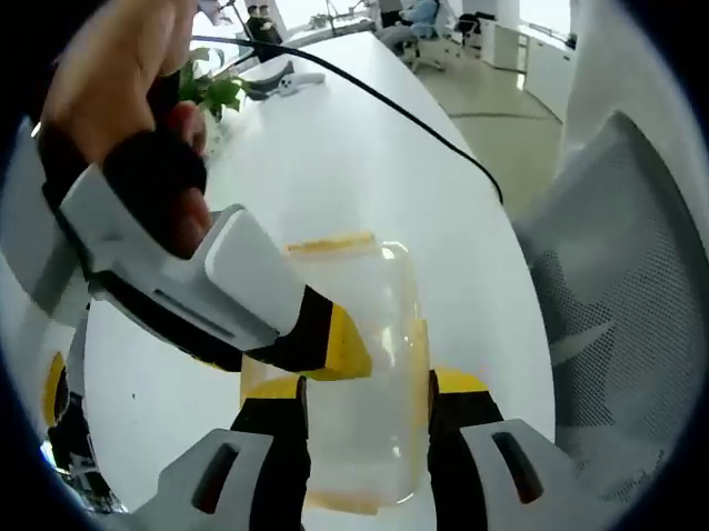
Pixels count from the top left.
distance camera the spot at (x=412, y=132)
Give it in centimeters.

It's about 30.8cm away.

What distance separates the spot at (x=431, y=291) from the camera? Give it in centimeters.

20.4cm from the camera.

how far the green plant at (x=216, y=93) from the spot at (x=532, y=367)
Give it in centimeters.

It's about 70.6cm.

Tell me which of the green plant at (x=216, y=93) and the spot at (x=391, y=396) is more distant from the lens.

That's the green plant at (x=216, y=93).

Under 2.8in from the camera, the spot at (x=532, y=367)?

No.

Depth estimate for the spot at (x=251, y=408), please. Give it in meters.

The camera is 0.072m from the spot at (x=251, y=408).

